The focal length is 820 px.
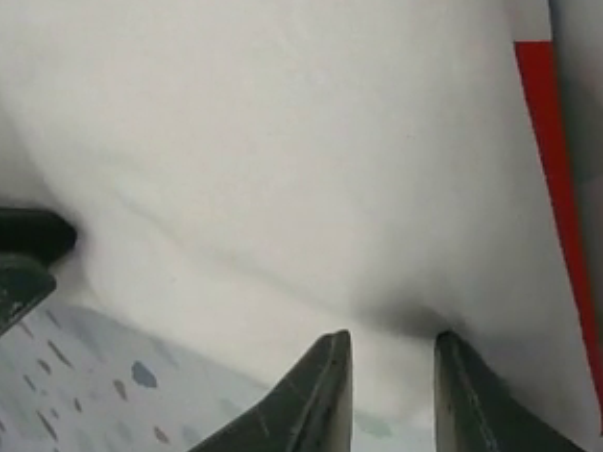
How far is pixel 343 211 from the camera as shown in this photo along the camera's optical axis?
0.147 meters

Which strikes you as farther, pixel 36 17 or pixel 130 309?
pixel 130 309

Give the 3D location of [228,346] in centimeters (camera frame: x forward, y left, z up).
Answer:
(21.2, 1.8, -3.1)

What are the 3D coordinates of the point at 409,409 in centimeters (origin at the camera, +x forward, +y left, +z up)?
(16.8, -2.3, -3.8)

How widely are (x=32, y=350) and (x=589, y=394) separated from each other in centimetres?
30.8

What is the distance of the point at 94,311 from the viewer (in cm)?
28.0

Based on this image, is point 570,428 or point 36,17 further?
point 36,17

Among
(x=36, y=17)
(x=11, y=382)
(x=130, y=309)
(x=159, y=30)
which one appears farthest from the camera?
(x=11, y=382)

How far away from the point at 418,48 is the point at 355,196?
0.111 feet

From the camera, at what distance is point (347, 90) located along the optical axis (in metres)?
0.131

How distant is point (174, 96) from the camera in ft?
0.555

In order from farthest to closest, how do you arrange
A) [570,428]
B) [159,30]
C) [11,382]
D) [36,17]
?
[11,382] → [36,17] → [159,30] → [570,428]

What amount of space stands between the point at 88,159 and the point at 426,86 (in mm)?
115

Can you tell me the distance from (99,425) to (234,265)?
207 mm

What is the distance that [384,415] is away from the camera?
0.176 metres

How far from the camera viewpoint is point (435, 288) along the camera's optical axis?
139 millimetres

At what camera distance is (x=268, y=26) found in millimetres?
139

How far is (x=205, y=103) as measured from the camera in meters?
0.163

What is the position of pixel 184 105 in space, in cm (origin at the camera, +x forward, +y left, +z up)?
(16.8, 2.3, 2.4)

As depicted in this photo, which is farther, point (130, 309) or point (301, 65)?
point (130, 309)

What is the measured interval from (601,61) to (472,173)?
0.025 m

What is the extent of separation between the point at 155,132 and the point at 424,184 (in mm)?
74

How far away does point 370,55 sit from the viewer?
0.406ft
